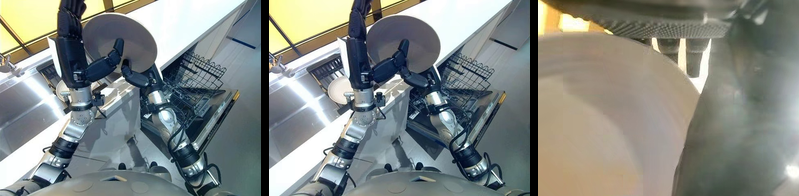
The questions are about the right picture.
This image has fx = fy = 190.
1. Of pixel (699, 188) and pixel (559, 169), is the latter farther from the camera?
[A] No
[B] Yes
[B] Yes
2. Of pixel (571, 170) and pixel (772, 109), is the latter farther from the camera?
[A] No
[B] Yes
[A] No
3. Of pixel (664, 106) and pixel (697, 178), is the latter farther from the camera?
[A] Yes
[B] No
[B] No
4. Let me know the depth of pixel (674, 123).
[A] 50 centimeters
[B] 15 centimeters
[C] 27 centimeters
[D] 91 centimeters
[B] 15 centimeters
5. Roughly how far is pixel (699, 188) from pixel (664, 106) in the actual scene?
[A] 5 centimeters
[B] 9 centimeters
[C] 3 centimeters
[D] 17 centimeters
[B] 9 centimeters
6. Could you tell me how far apart pixel (772, 109) and pixel (697, 178) really are?
[A] 2 centimeters
[B] 6 centimeters
[C] 3 centimeters
[C] 3 centimeters
